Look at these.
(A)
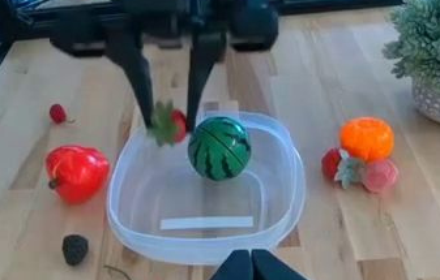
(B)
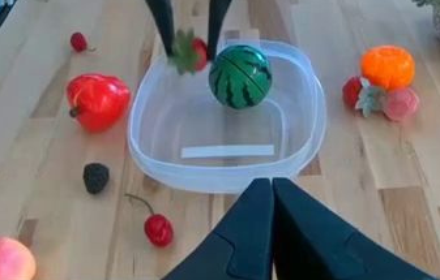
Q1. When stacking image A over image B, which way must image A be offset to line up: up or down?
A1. up

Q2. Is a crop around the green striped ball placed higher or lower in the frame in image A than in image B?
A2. lower

